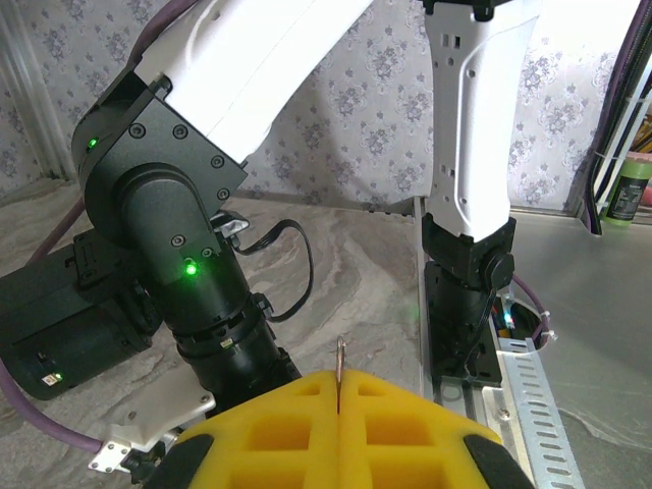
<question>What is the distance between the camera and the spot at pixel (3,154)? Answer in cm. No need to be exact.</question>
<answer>~72 cm</answer>
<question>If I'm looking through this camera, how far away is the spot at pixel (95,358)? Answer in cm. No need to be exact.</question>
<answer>~21 cm</answer>
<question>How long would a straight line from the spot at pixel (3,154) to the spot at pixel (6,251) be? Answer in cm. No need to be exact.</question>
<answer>~27 cm</answer>
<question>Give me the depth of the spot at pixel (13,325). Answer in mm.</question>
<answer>~191 mm</answer>
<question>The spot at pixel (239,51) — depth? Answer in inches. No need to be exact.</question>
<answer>~7 in</answer>
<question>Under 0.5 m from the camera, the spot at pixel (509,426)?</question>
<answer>yep</answer>
